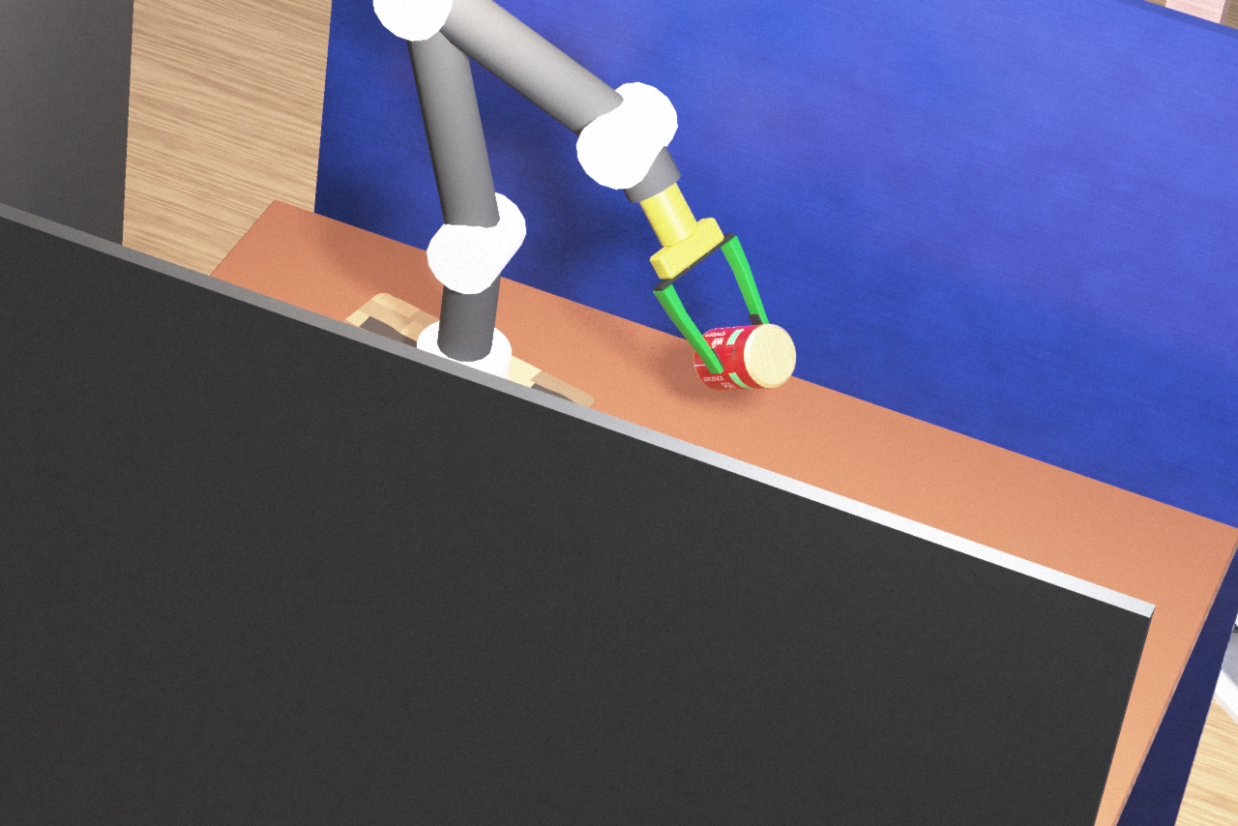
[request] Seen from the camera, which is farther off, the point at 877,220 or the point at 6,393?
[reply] the point at 877,220
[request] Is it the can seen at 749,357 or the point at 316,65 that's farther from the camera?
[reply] the point at 316,65
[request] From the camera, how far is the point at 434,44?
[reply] 439 centimeters
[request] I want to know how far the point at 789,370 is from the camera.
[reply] 447 centimeters
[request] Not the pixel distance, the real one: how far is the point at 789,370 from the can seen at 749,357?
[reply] 6 centimeters
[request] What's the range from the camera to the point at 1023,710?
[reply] 373 centimeters
